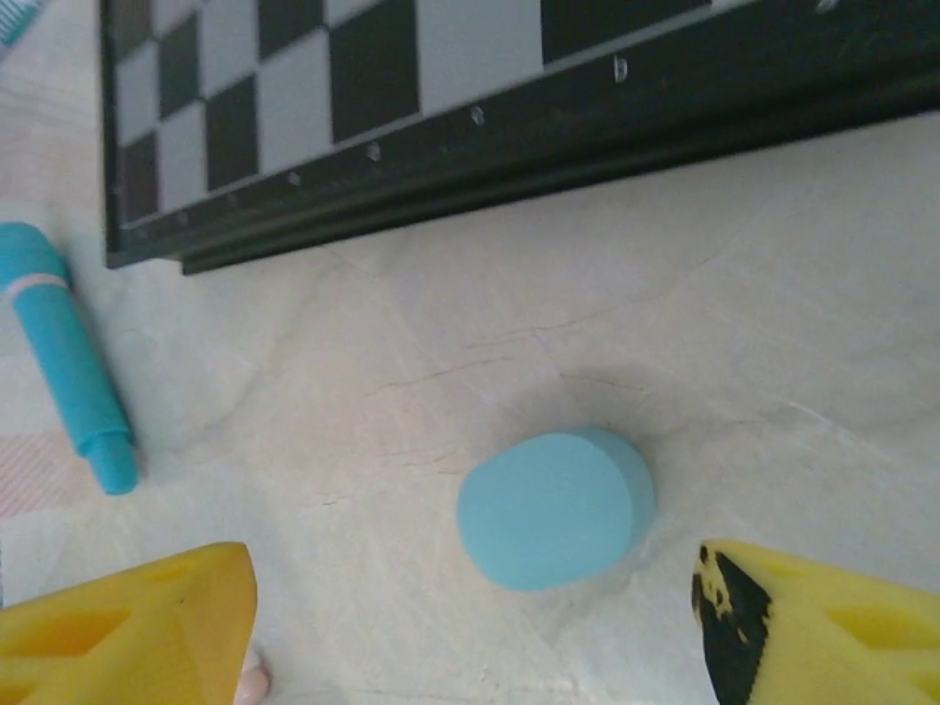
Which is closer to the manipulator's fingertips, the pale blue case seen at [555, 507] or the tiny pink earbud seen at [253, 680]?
The pale blue case.
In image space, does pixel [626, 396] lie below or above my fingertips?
Above.
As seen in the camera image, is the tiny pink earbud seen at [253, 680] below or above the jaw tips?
Below.
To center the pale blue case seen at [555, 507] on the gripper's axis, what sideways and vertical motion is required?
Right: 2.4 cm, down: 3.6 cm.
